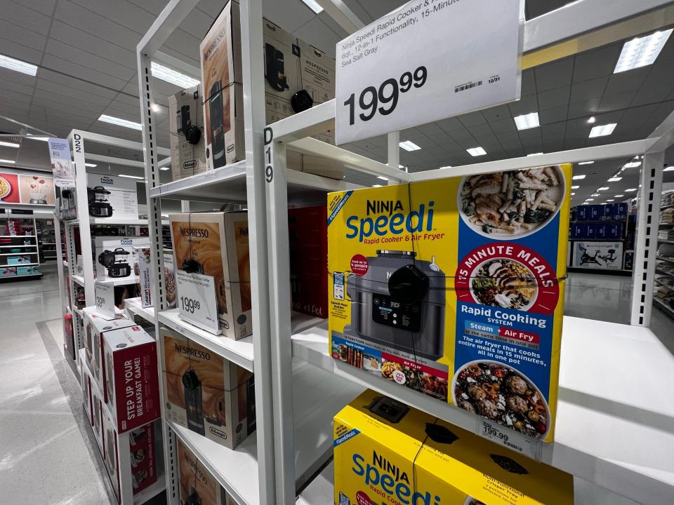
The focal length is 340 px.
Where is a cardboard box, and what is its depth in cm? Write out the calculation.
Position in the image: (456, 289)
Opposite edges: (338, 192), (557, 375)
Span in pixels = √((557 − 338)² + (375 − 192)²) = 285 px
Real span ≈ 43.5 cm
Depth = focal length × real span / span in pixels = 340 × 43.5 / 285 = 51.9 cm
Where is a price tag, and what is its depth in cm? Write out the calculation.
Position in the image: (197, 300)
Opposite edges: (183, 270), (215, 334)
Span in pixels = √((215 − 183)² + (334 − 270)²) = 72 px
Real span ≈ 21.4 cm
Depth = focal length × real span / span in pixels = 340 × 21.4 / 72 = 101.1 cm
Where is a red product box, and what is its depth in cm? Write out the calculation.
Position in the image: (309, 259)
Opposite edges: (306, 207), (312, 315)
Span in pixels = √((312 − 306)² + (315 − 207)²) = 108 px
Real span ≈ 31.5 cm
Depth = focal length × real span / span in pixels = 340 × 31.5 / 108 = 99.2 cm
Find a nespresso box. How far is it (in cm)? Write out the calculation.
Position in the image: (217, 261)
Opposite edges: (197, 212), (248, 334)
Span in pixels = √((248 − 197)² + (334 − 212)²) = 132 px
Real span ≈ 36.7 cm
Depth = focal length × real span / span in pixels = 340 × 36.7 / 132 = 94.5 cm
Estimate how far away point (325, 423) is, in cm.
103.9
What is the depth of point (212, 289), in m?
0.950
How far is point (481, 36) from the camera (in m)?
0.438
